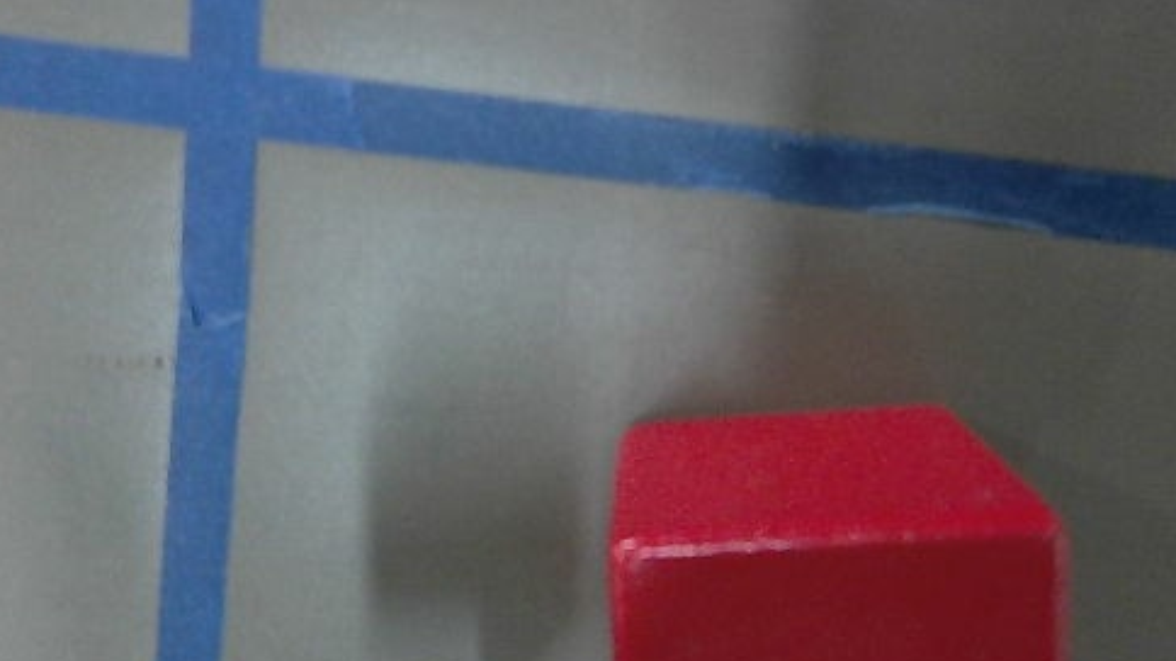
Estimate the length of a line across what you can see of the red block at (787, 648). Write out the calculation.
Real span ≈ 4.8 cm
Endpoints: (615, 648), (1063, 648)
Span in pixels = 1063 − 615 = 448 px
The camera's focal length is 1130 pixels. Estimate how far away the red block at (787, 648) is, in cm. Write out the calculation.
Depth = focal length × real span ÷ span in pixels = 1130 × 4.8 ÷ 448 = 12.1 cm
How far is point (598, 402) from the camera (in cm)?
16.9
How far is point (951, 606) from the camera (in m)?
0.119
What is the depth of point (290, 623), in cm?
17.6
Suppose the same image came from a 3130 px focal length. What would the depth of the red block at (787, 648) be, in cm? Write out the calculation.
Depth = focal length × real span ÷ span in pixels = 3130 × 4.8 ÷ 448 = 33.5 cm
